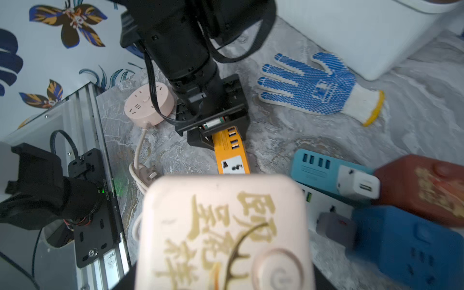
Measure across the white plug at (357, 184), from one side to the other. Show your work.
Actual size ≈ 3.6 cm
Edges: (353, 199), (362, 171)
Size in pixels = √((362 - 353)² + (199 - 171)²) = 29 px
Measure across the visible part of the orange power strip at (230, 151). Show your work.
Actual size ≈ 4.5 cm
Edges: (215, 155), (244, 149)
Size in pixels = √((244 - 215)² + (155 - 149)²) = 30 px
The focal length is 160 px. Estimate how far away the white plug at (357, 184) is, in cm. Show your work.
Depth = focal length × actual size / size in pixels = 160 × 3.6 / 29 = 19.9 cm
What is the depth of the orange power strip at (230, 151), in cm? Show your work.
Depth = focal length × actual size / size in pixels = 160 × 4.5 / 30 = 24.0 cm
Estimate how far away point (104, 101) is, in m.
0.417
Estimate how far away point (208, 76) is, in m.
0.181
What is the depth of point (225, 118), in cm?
21.1
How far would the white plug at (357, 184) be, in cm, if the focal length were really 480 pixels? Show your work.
Depth = focal length × actual size / size in pixels = 480 × 3.6 / 29 = 59.6 cm
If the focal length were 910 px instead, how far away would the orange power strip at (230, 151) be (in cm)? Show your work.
Depth = focal length × actual size / size in pixels = 910 × 4.5 / 30 = 136.5 cm
